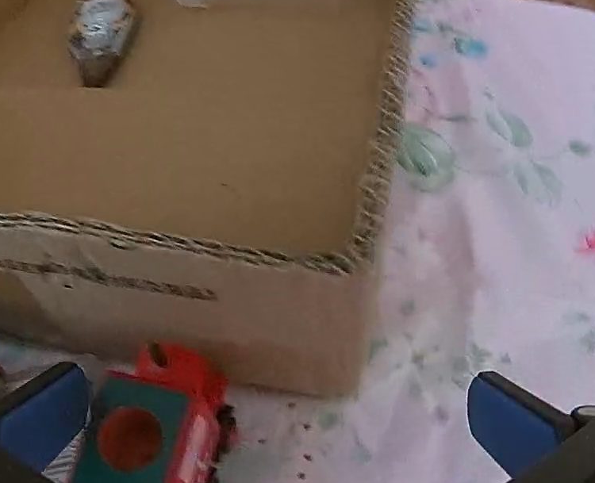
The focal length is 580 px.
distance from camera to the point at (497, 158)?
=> I'd estimate 24.7 cm.
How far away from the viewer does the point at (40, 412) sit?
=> It's roughly 10.5 cm from the lens.
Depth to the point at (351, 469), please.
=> Depth: 17.4 cm.
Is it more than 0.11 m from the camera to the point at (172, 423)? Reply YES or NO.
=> YES
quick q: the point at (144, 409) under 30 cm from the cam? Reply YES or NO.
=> YES
